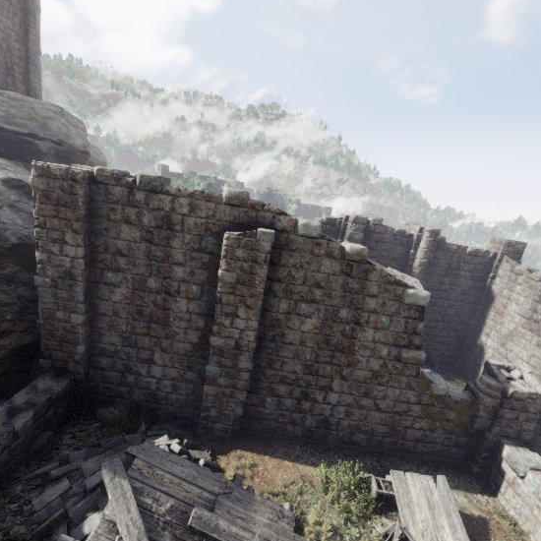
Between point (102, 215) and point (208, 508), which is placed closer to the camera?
point (208, 508)

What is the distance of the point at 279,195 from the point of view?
191ft

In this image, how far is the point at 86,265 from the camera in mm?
8999

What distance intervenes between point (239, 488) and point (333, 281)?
19.0ft

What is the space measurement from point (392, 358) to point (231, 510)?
20.0 ft

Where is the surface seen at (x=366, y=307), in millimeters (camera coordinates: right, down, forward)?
(2874, 1117, 9269)

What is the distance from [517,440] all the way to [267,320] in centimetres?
907

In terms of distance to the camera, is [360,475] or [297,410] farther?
[297,410]

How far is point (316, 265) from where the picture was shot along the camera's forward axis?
29.6ft

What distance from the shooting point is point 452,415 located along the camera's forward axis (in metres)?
9.98

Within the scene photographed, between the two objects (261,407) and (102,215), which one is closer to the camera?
(102,215)

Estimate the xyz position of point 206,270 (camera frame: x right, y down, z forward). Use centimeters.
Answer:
(-184, 1, 913)

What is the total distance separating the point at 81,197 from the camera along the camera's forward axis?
27.7ft

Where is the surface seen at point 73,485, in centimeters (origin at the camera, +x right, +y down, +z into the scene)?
(-460, 503, 721)

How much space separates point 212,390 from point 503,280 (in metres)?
17.1

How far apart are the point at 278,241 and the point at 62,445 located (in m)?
8.24

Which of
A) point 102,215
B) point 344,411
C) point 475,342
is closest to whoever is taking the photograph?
point 102,215

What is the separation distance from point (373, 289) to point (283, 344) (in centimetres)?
316

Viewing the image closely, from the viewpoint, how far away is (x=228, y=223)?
8.82 metres

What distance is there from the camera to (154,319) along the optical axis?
951 cm

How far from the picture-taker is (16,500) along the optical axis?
6.87 metres

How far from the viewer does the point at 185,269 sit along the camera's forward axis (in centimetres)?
913

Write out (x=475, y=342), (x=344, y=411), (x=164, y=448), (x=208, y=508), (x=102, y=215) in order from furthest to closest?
(x=475, y=342) → (x=344, y=411) → (x=102, y=215) → (x=164, y=448) → (x=208, y=508)
